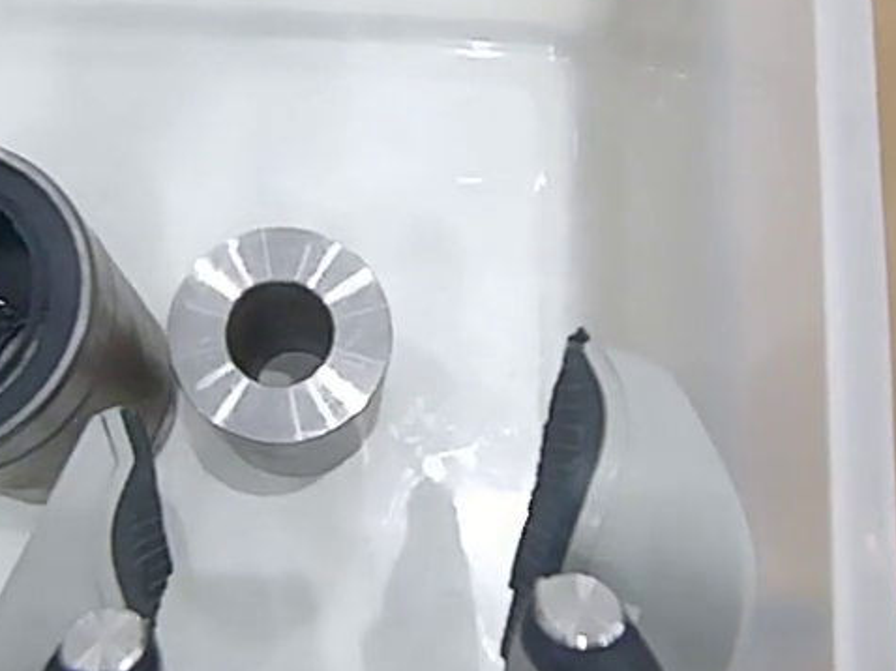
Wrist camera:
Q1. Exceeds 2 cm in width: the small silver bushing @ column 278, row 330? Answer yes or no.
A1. yes

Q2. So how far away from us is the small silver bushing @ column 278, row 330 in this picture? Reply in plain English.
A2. The depth is 16.0 cm.

